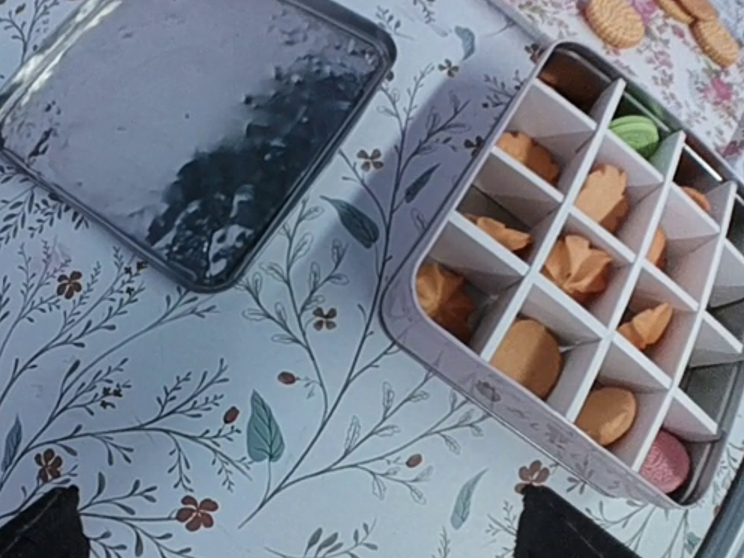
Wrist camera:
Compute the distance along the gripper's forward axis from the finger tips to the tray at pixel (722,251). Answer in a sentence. Along the tool axis, the tray at pixel (722,251) sits beyond the tool tip by 13.2 centimeters.
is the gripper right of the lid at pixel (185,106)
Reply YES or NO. YES
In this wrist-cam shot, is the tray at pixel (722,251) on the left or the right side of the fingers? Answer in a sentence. Measured against the claw, the tray at pixel (722,251) lies right.
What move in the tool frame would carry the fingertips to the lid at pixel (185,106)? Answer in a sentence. Measured from the fingertips in the gripper's frame, the lid at pixel (185,106) lies 6.3 centimeters left, 5.0 centimeters up and 21.3 centimeters forward.
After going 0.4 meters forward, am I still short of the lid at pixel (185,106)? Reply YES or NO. NO
